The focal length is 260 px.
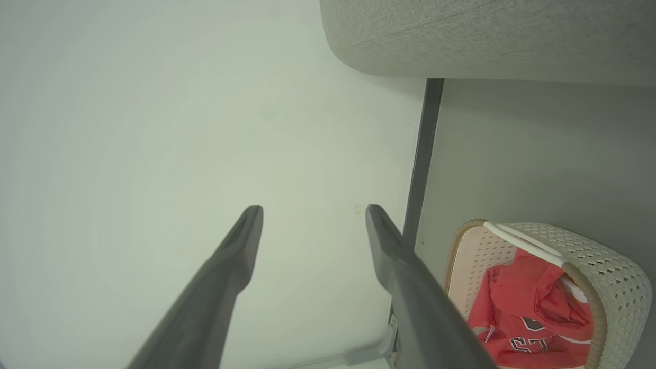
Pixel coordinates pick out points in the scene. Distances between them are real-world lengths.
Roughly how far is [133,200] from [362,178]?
22.36 inches

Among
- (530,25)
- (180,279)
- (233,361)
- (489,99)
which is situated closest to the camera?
(530,25)

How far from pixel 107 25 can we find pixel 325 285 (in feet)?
2.718

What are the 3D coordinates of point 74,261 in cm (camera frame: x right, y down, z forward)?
(-61.8, 18.7, 59.2)

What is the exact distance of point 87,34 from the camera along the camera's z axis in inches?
17.92

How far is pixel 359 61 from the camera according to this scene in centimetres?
42.5

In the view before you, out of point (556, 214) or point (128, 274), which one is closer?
point (556, 214)

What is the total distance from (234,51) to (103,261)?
598mm

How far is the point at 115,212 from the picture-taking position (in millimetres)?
582

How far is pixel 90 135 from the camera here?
1.687 ft

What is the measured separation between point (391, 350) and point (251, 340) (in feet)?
1.808

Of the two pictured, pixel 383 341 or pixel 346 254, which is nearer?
pixel 346 254

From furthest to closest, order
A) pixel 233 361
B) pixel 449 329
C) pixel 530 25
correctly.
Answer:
1. pixel 233 361
2. pixel 530 25
3. pixel 449 329

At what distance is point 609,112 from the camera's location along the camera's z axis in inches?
13.98

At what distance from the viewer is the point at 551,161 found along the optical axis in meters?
0.438

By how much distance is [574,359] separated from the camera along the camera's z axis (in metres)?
0.368

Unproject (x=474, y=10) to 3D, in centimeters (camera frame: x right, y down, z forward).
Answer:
(9.1, -10.9, 16.8)

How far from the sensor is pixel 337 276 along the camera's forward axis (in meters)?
0.848

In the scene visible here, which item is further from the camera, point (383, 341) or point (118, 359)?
point (383, 341)

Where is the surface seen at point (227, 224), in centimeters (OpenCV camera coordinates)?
(-26.5, 10.5, 67.5)

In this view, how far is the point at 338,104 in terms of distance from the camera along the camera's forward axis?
2.062ft

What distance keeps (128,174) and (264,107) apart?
1.095 ft

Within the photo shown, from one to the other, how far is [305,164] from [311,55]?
0.243m
